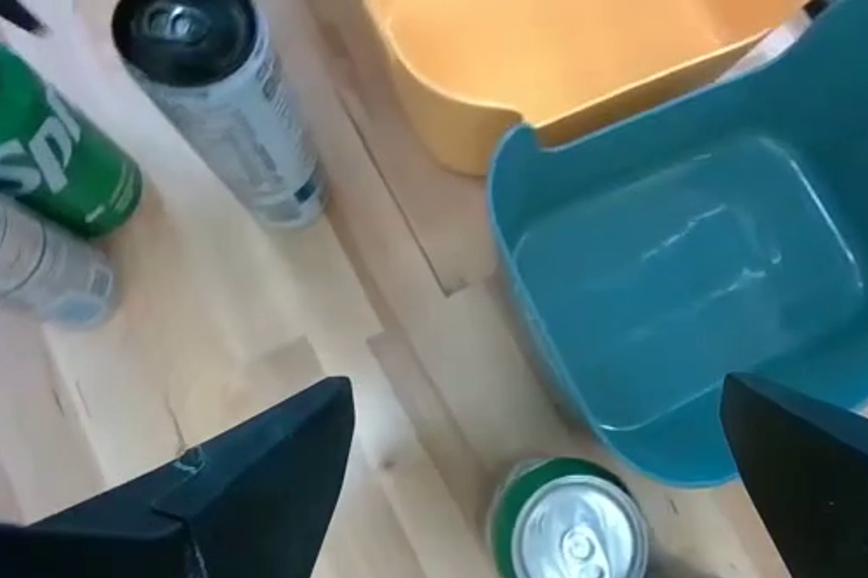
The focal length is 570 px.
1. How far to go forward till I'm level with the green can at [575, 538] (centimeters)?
8.1
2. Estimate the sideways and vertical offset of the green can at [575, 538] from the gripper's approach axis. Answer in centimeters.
right by 1.9, down by 10.6
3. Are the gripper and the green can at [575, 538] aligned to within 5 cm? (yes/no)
no
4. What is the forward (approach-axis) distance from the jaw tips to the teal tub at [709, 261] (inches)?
10.8
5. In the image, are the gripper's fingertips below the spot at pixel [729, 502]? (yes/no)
no
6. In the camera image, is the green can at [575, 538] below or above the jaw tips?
below
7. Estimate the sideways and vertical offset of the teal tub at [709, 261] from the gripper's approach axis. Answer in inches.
right by 5.1, down by 1.8
